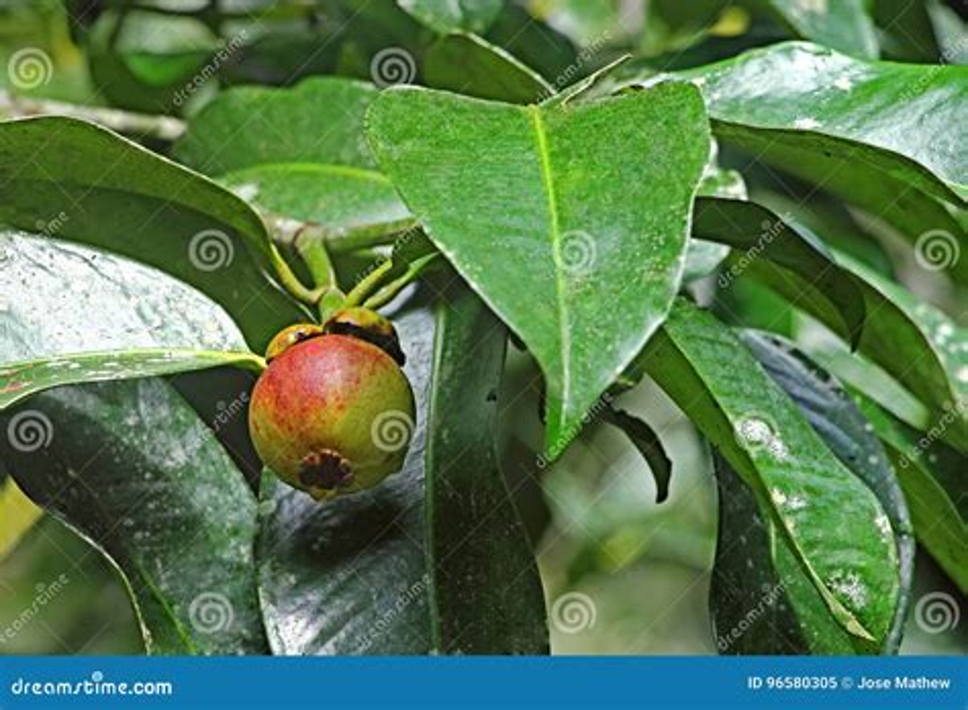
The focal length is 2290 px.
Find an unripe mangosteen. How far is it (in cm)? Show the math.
Position in the image: (331, 415)
Opposite edges: (250, 419), (413, 411)
Size in the image = sqrt((413 - 250)**2 + (419 - 411)**2) = 163 px
Real size ~ 5.1 cm
Depth = focal length * real size / size in the image = 2290 * 5.1 / 163 = 71.7 cm
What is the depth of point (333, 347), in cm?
71.1
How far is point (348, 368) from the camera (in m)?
0.705
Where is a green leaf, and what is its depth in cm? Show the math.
Position in the image: (556, 219)
Opposite edges: (413, 88), (654, 329)
Size in the image = sqrt((654 - 413)**2 + (329 - 88)**2) = 341 px
Real size ~ 9.3 cm
Depth = focal length * real size / size in the image = 2290 * 9.3 / 341 = 62.5 cm
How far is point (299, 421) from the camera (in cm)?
70.3
